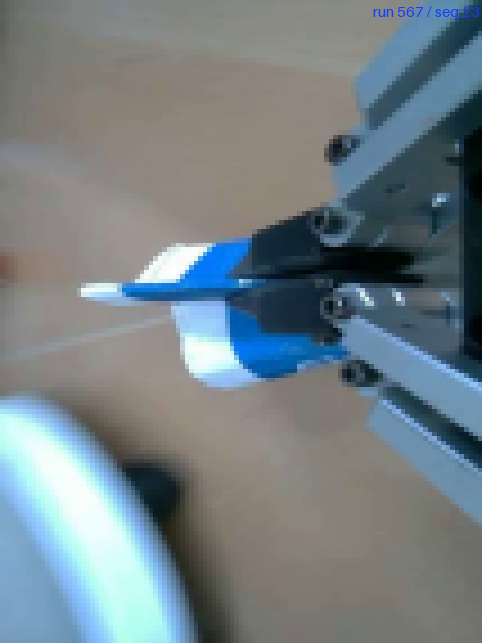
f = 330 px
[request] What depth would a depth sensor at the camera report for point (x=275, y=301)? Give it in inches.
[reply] about 4.2 inches
